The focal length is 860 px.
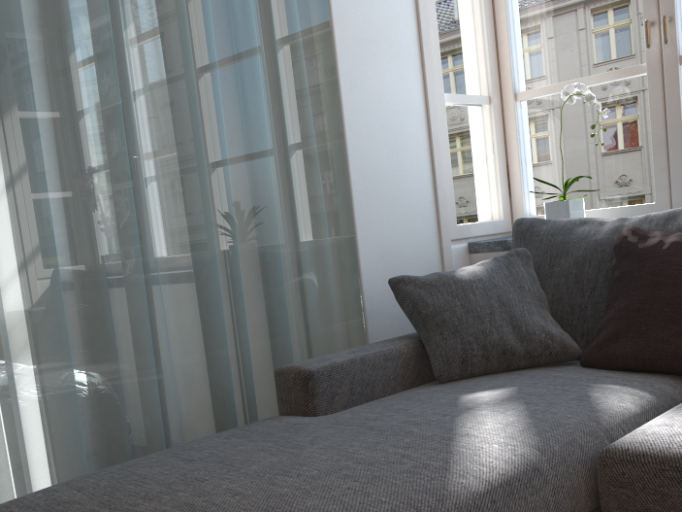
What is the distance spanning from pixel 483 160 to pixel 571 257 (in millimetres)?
37192

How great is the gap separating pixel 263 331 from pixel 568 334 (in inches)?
37.1

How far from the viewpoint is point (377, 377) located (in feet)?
8.06

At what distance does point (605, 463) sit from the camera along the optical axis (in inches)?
67.7

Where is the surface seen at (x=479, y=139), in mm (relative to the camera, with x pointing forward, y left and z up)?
(39104, -6244, 5189)

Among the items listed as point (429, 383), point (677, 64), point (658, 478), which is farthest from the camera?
point (677, 64)

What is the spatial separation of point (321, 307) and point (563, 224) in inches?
32.9

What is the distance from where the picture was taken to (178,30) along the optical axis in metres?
2.51

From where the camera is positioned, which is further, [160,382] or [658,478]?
[160,382]

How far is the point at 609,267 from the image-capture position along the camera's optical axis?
2576mm

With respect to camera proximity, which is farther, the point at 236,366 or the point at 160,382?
the point at 236,366

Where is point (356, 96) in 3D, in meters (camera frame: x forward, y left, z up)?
(3.00, -0.05, 0.54)

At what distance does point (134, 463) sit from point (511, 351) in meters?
1.14

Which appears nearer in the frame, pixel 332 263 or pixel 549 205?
pixel 332 263

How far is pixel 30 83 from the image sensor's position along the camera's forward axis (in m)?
2.18

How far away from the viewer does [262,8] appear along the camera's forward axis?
273 centimetres

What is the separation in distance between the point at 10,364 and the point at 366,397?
0.94m

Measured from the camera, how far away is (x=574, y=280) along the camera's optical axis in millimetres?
2642

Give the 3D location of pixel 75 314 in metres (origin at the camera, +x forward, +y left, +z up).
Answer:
(2.21, 0.68, -0.15)

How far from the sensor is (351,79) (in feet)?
9.82

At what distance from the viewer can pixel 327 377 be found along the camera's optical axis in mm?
2322

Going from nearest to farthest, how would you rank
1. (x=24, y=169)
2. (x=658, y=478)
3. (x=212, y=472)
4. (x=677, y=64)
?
1. (x=658, y=478)
2. (x=212, y=472)
3. (x=24, y=169)
4. (x=677, y=64)

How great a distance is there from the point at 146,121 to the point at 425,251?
1.22 meters
